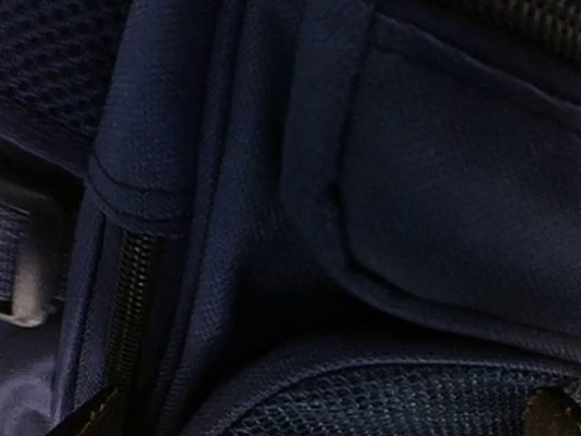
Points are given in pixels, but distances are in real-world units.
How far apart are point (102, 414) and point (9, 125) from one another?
0.206 feet

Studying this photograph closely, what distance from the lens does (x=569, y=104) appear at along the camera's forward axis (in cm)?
7.6

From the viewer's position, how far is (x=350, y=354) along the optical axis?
87 mm

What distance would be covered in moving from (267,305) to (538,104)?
60 millimetres

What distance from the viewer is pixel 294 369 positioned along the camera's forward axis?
8.6 cm

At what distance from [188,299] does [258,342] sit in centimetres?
1.5

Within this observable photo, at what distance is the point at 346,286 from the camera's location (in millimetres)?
88

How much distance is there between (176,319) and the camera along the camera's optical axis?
0.09 meters

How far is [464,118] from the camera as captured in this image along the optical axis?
7.9 centimetres

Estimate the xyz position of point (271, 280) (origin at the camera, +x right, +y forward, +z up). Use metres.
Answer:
(-0.003, 0.091, -0.011)

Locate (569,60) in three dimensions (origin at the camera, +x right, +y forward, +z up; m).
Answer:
(0.048, 0.074, 0.026)

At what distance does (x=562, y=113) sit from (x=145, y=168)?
7.3cm

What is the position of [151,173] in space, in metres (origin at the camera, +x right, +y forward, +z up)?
(-0.024, 0.085, 0.007)

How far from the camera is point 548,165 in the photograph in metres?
0.08

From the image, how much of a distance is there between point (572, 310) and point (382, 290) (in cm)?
3.9

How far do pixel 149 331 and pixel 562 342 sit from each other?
8.0 centimetres

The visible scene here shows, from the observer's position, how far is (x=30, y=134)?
99mm

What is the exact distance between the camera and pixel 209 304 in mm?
90
